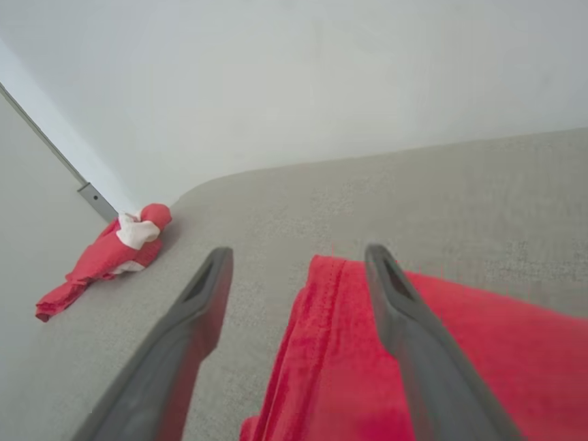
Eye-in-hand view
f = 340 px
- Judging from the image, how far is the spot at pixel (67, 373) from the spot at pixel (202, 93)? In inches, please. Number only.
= 21
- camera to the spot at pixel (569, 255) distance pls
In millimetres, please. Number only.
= 170
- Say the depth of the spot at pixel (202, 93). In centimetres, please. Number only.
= 68
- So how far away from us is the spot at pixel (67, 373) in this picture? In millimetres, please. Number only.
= 332
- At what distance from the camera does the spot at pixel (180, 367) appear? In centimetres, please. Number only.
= 7
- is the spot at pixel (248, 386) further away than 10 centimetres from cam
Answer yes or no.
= yes
